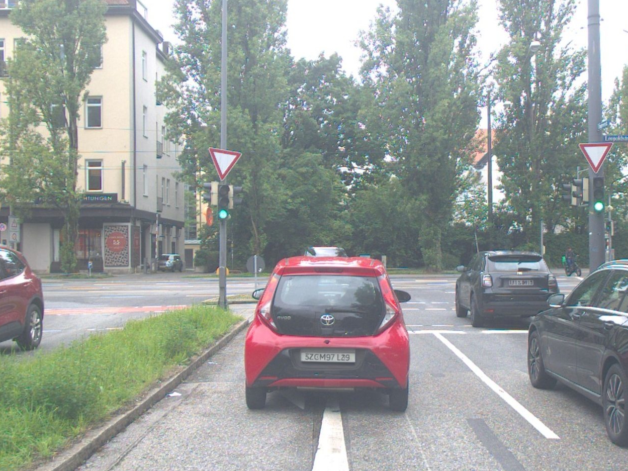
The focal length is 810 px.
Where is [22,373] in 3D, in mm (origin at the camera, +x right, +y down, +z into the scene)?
(-2565, 1159, 7316)

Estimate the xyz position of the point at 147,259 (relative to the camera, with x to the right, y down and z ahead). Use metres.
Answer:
(-11.93, 1.61, 59.04)

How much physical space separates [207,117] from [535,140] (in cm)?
2369

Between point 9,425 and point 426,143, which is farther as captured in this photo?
point 426,143

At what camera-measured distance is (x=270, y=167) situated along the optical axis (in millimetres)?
49839

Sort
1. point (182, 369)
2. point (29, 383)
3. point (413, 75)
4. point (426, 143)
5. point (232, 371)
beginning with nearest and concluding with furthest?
point (29, 383)
point (182, 369)
point (232, 371)
point (426, 143)
point (413, 75)

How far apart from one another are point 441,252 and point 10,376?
46.7m

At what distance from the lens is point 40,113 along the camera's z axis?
59.5 meters

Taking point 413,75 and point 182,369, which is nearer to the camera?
point 182,369

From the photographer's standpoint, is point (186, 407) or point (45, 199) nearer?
point (186, 407)

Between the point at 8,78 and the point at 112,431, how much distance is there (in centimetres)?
5804

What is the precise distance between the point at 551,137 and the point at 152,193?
3075 centimetres

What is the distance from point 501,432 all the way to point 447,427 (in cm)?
48

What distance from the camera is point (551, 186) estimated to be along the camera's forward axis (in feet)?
188

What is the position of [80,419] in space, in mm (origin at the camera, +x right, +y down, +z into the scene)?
(-1841, 1388, 6521)

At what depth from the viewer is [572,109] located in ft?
182

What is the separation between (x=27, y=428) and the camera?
592 cm

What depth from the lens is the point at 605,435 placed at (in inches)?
268

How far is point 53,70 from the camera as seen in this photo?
162 feet

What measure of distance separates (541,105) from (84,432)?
2209 inches

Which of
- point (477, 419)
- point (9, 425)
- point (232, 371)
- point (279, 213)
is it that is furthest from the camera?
point (279, 213)

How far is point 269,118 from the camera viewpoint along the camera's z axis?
170 ft

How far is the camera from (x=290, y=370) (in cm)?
751
